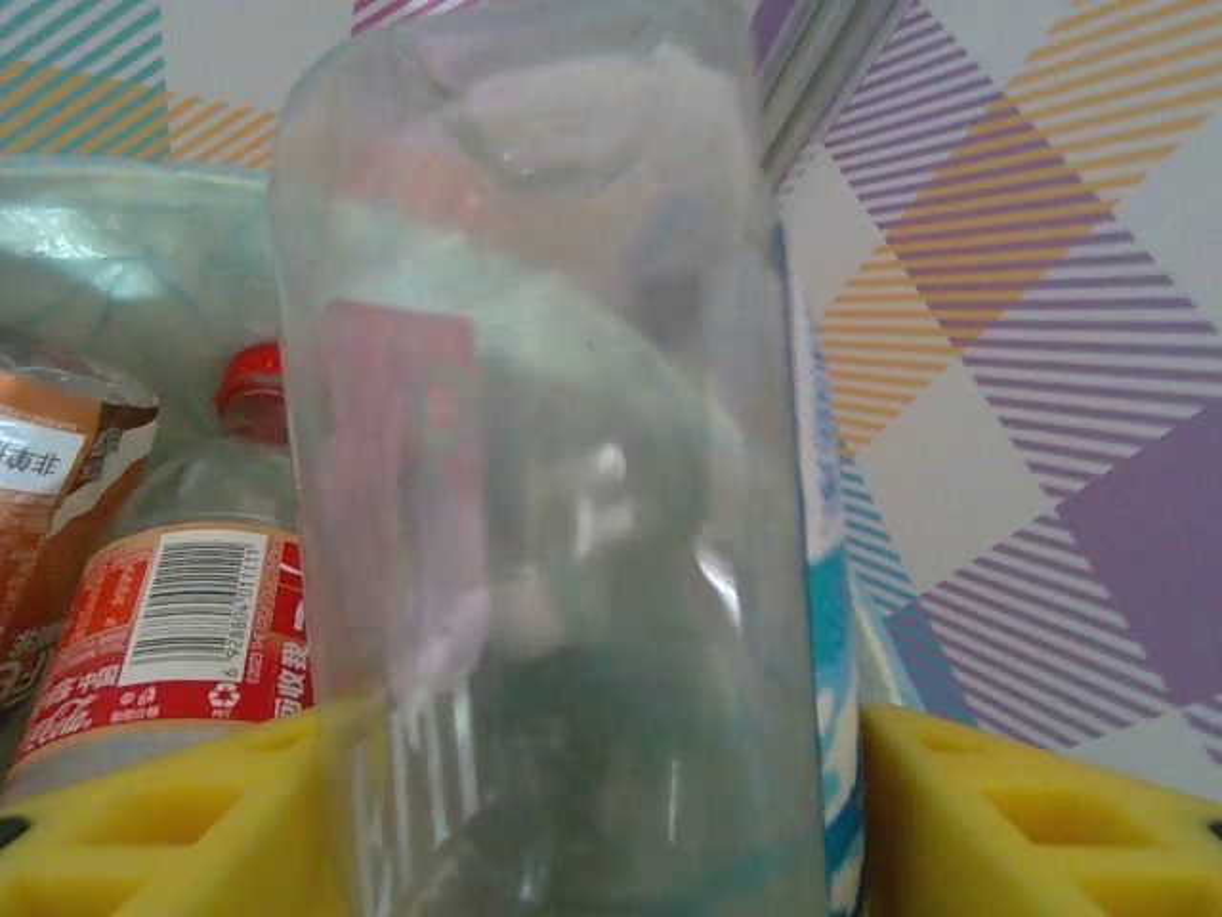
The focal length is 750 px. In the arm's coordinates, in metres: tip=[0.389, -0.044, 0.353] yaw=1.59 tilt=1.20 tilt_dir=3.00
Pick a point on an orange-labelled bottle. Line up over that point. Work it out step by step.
Orange-labelled bottle: pixel (39, 478)
Where the gripper would land: (614, 744)
Offset right in the picture ≈ -0.098 m
Offset up in the picture ≈ 0.060 m
Picture right, in the arm's axes = (cos(yaw), sin(yaw)) = (cos(1.59), sin(1.59)) = (-0.019, 1.000)
Picture up, in the arm's axes = (-sin(yaw), cos(yaw)) = (-1.000, -0.019)
Move = offset right · picture right + offset up · picture up = -0.098 · (-0.019, 1.000) + 0.060 · (-1.000, -0.019) = (-0.058, -0.099) m
Goal = tip + move = (0.389, -0.044) + (-0.058, -0.099) = (0.331, -0.143) m
Length of the move = √((-0.058)² + (-0.099)²) = 0.115 m
Lined up before the move (within 0.02 m)? 0.115 ≥ 0.02, so no
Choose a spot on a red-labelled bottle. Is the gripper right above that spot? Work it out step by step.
Red-labelled bottle: pixel (182, 612)
Where the gripper would land: (614, 744)
Offset right in the picture ≈ -0.063 m
Offset up in the picture ≈ 0.036 m
Picture right, in the arm's axes = (cos(yaw), sin(yaw)) = (cos(1.59), sin(1.59)) = (-0.019, 1.000)
Picture up, in the arm's axes = (-sin(yaw), cos(yaw)) = (-1.000, -0.019)
Move = offset right · picture right + offset up · picture up = -0.063 · (-0.019, 1.000) + 0.036 · (-1.000, -0.019) = (-0.035, -0.064) m
Goal = tip + move = (0.389, -0.044) + (-0.035, -0.064) = (0.354, -0.108) m
Length of the move = √((-0.035)² + (-0.064)²) = 0.073 m
Lined up (within 0.02 m)? 0.073 ≥ 0.02, so no
